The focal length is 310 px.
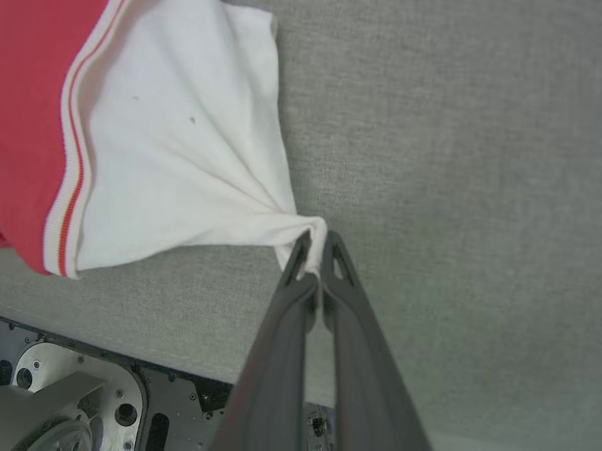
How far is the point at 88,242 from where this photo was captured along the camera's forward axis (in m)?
0.141

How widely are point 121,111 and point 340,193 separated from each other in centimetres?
10.5

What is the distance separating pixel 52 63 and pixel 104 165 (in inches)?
2.06

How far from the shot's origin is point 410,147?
0.134 meters

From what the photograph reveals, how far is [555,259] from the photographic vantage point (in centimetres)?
12.8

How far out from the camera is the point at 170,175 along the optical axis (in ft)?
0.459

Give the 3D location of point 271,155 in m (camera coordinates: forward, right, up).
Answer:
(0.134, -0.013, 0.031)

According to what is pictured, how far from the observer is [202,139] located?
13.8 centimetres

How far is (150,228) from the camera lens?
14.0cm

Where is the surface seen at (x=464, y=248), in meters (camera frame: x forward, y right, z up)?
(0.131, 0.072, -0.010)

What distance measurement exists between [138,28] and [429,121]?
0.450 ft

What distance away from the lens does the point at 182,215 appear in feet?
0.457

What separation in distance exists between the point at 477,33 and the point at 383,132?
0.061 m

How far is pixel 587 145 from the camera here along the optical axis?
12.6cm

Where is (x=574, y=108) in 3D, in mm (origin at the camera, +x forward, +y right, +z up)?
(126, 121, 52)

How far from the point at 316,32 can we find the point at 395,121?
0.055m

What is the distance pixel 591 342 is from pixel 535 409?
0.039 metres

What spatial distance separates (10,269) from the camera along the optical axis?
0.532 ft
